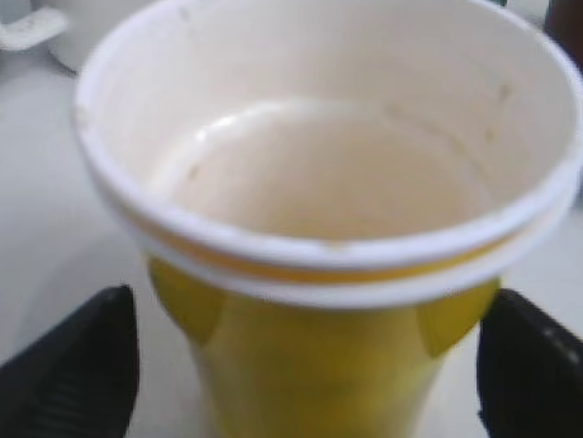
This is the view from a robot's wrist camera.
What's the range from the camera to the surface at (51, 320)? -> Approx. 159 mm.
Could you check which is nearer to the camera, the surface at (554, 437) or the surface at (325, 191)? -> The surface at (554, 437).
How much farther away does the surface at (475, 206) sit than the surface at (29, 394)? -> Approx. 29 mm.
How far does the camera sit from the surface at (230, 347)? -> Approx. 90 mm.
